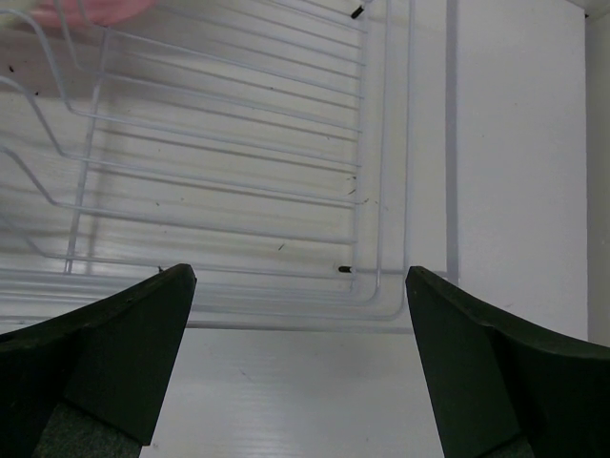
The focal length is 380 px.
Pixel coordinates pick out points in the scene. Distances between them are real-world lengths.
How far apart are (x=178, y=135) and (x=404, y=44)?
0.235 m

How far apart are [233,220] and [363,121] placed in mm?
147

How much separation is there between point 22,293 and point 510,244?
41.3 centimetres

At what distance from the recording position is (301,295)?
0.296 m

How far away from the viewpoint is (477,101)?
0.388 meters

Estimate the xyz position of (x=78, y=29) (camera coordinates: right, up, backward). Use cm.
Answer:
(-16.5, 13.8, -26.0)

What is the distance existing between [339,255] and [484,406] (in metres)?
0.233

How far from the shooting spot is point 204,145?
0.283m

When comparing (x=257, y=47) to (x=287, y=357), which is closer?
(x=287, y=357)

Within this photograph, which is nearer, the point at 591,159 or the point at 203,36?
the point at 203,36

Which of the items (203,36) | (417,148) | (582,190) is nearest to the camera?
(203,36)

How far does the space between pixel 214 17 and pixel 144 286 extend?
259mm

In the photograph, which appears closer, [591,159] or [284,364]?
[284,364]

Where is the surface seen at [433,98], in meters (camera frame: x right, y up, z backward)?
(0.118, 0.126, -0.367)

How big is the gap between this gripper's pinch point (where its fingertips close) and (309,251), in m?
0.153

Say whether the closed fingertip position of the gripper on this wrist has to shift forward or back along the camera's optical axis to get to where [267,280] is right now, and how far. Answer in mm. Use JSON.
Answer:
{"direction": "forward", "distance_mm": 139}

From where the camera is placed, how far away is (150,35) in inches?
10.96

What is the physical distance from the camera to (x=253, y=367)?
277mm

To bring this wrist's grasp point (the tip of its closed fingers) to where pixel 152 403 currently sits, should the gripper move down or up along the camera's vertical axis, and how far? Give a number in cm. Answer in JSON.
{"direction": "down", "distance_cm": 3.6}

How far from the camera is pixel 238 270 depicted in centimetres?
27.7

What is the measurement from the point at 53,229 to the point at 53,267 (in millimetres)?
25

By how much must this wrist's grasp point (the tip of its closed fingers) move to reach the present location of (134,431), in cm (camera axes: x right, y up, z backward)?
(-4.5, -4.0, 4.3)

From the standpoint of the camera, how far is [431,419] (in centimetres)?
32.4

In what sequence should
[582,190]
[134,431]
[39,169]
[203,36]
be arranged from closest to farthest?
[134,431] → [39,169] → [203,36] → [582,190]

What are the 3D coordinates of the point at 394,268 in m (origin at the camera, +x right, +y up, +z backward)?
(0.071, -0.037, -0.328)

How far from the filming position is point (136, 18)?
27.6 centimetres

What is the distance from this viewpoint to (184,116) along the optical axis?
0.920 ft
